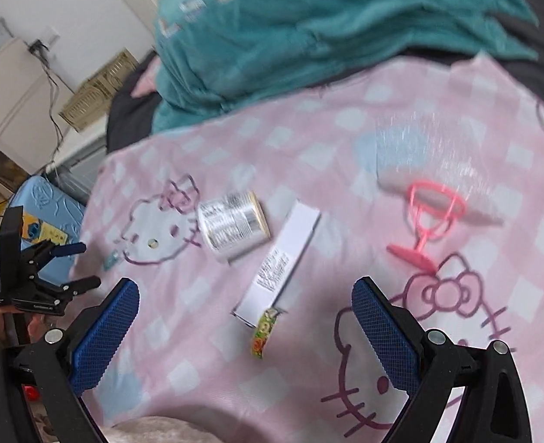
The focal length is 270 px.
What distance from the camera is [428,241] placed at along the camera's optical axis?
21.4cm

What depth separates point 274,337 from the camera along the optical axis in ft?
0.748

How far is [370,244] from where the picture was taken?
23.3cm

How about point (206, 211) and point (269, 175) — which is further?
point (269, 175)

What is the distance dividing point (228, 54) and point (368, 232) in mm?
312

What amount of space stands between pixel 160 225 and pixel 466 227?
368mm

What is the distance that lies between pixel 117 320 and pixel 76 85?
4.535 ft

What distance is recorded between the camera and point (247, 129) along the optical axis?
0.375 metres

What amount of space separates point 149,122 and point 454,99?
0.563 m

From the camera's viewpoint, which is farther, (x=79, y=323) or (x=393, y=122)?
(x=393, y=122)

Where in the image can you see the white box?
(278, 264)

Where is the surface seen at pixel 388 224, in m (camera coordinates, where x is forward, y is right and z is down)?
(0.233, 0.109, 0.004)

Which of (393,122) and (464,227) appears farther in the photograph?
(393,122)

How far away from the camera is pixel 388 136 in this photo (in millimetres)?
271

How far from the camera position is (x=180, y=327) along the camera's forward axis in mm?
266

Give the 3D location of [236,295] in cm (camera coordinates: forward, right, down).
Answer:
(26.5, -3.5, 7.5)

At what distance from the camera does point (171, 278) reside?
0.991 ft

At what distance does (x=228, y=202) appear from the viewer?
10.10 inches
